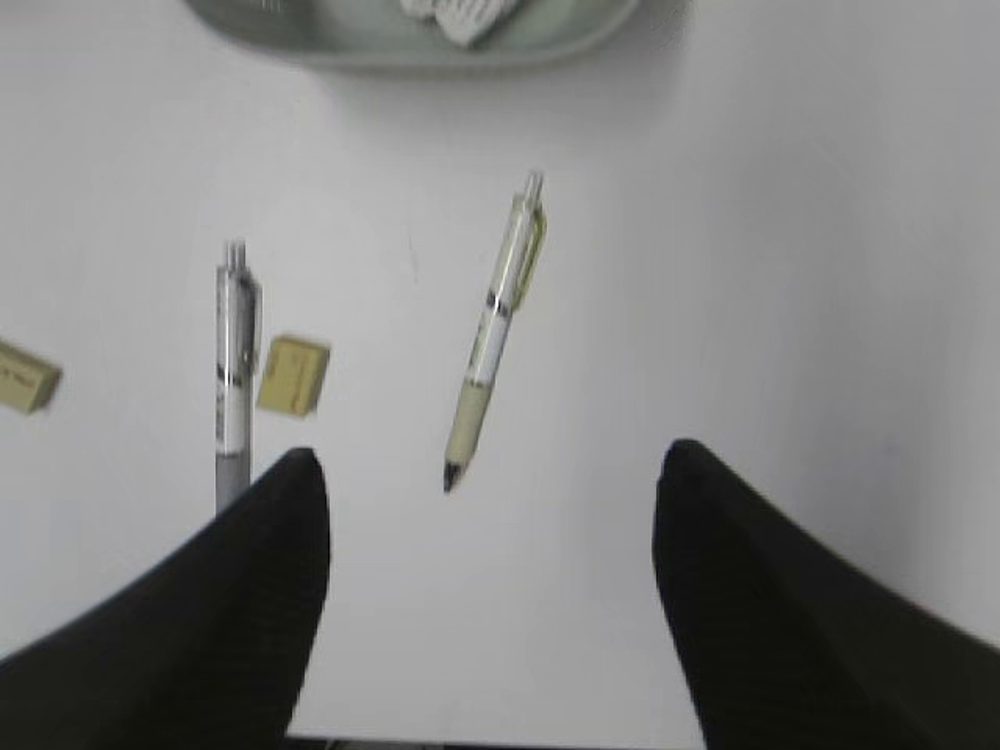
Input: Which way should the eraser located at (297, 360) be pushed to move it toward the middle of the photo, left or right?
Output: right
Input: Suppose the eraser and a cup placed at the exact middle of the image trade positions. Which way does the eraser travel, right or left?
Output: right
